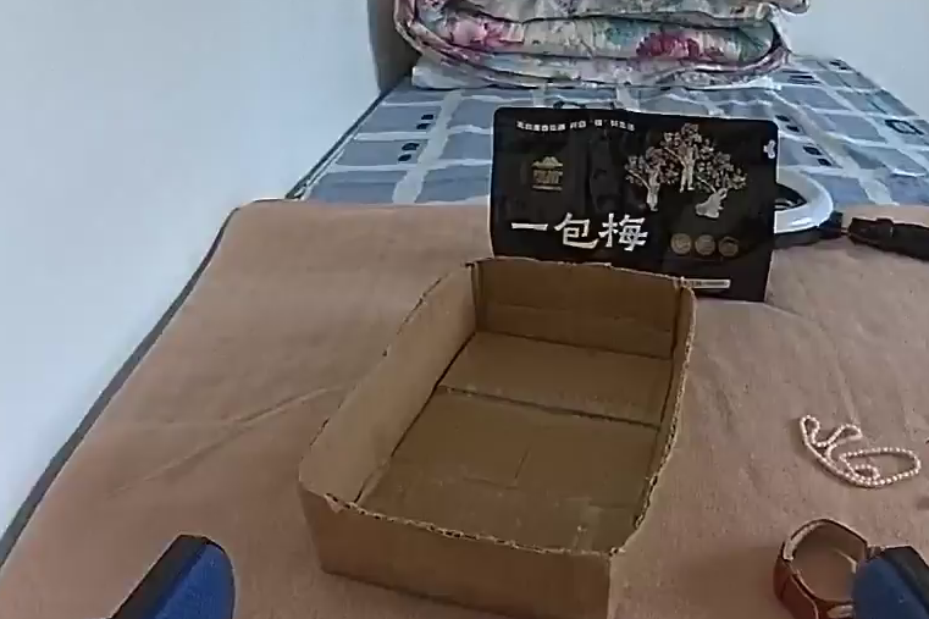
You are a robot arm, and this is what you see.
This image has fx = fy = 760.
<question>width check, the cardboard box at (x=488, y=469) vs 26 centimeters: is it wider</question>
<answer>no</answer>
<question>How far into the scene is the cardboard box at (x=488, y=469), counting from the camera, in centimetres? Tell me briefly.</question>
<answer>The range from the camera to the cardboard box at (x=488, y=469) is 44.4 centimeters.</answer>
